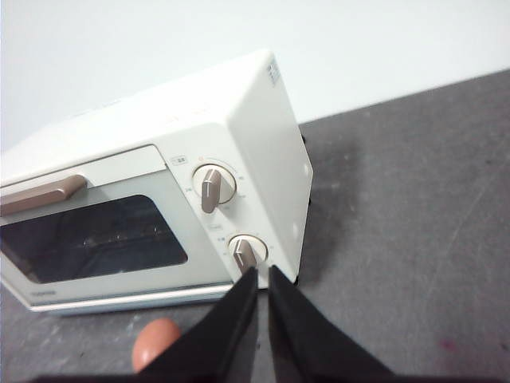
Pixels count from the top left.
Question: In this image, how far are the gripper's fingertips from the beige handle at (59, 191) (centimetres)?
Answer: approx 23.7 cm

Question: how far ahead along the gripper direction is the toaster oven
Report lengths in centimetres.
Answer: Approximately 19.2 cm.

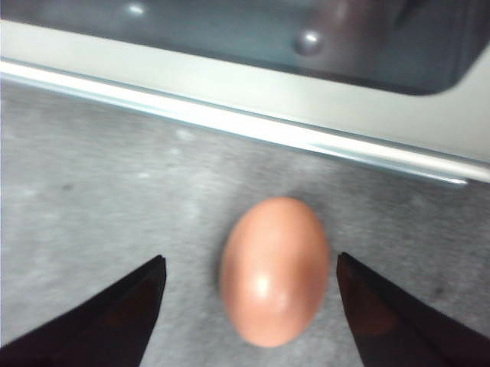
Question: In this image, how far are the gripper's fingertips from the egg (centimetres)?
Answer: approx 1.1 cm

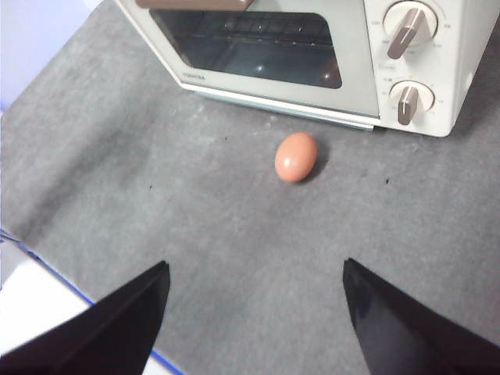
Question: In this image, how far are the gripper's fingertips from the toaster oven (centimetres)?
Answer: approx 24.1 cm

